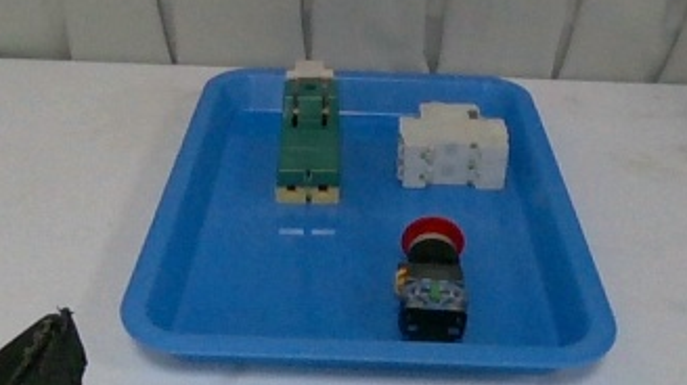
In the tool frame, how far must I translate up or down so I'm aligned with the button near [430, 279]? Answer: down: 22.6 centimetres
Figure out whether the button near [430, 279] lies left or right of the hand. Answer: right
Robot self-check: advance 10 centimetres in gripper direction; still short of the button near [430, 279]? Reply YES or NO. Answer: YES
